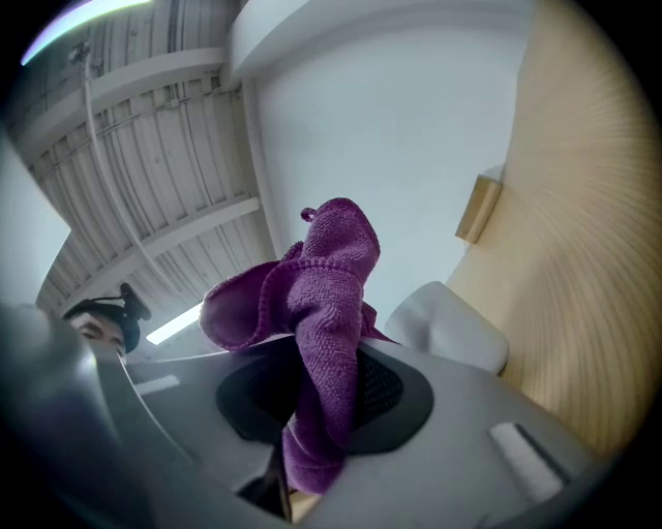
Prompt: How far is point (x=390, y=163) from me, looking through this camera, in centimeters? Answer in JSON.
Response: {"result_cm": 62.9}

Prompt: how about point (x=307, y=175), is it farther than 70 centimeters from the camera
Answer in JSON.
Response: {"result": true}

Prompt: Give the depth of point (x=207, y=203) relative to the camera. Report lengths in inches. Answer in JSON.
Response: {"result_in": 55.1}

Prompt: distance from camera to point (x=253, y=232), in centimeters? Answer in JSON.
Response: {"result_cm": 199.8}

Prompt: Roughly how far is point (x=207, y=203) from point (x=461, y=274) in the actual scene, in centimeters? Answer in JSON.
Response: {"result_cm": 211.8}

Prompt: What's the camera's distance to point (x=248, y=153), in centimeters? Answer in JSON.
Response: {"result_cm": 123.9}

